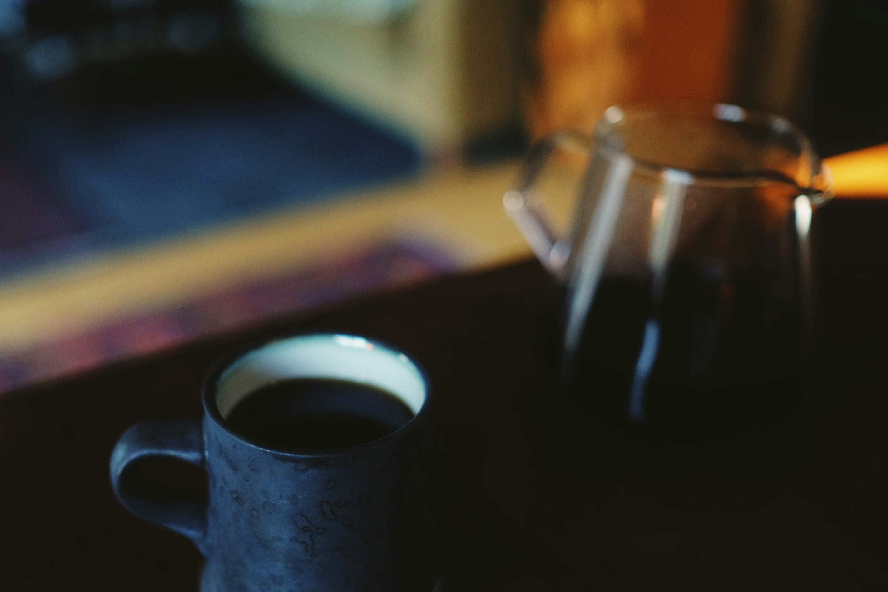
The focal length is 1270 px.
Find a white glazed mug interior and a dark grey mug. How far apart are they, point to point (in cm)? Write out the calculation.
White glazed mug interior: pixel (322, 366), depth ≈ 47.5 cm
Dark grey mug: pixel (305, 517), depth ≈ 42.1 cm
Gap in the image plane ≈ 5.1 cm
Depth gap = 47.5 - 42.1 = 5.4 cm
Straight-line distance = √(gap in the image plane² + depth gap²) = √(5.1² + 5.4²) = 7.4 cm
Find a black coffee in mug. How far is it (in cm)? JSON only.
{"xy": [317, 415], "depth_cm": 46.8}
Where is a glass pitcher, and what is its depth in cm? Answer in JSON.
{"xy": [678, 260], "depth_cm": 57.0}
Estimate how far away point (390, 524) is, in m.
0.43
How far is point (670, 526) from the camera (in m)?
0.52
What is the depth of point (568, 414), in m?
0.59
